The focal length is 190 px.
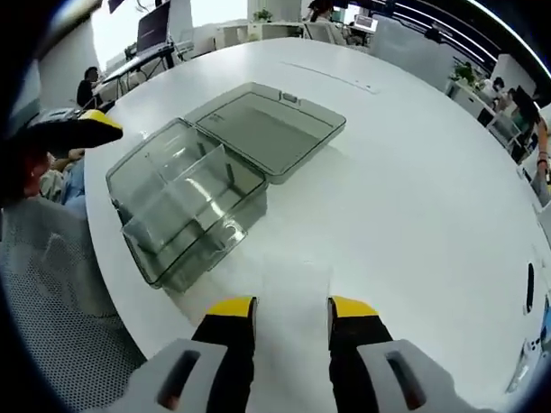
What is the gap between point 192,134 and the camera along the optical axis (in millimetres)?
173

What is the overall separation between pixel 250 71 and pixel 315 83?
17.7 centimetres

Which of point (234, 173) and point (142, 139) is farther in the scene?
point (142, 139)

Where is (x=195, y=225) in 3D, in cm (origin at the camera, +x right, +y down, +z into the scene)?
(-7.7, 1.8, 17.1)

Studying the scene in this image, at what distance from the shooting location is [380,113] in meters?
0.287

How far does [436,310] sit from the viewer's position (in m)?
0.114

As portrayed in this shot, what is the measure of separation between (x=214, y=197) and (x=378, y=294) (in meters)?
0.179

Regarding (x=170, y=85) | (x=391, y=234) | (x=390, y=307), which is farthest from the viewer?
(x=170, y=85)

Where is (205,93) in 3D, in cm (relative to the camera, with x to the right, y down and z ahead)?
(-15.3, -24.2, 33.5)

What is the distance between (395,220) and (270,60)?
56.0 cm

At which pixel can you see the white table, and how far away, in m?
[415,192], 0.189 m

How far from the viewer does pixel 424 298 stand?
0.124 m

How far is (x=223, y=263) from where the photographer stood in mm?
153

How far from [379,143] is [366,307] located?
0.236 m

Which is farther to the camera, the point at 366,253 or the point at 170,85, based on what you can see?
the point at 170,85

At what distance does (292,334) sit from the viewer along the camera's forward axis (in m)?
0.121

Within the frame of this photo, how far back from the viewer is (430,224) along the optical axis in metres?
0.165

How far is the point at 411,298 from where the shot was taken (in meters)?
0.126
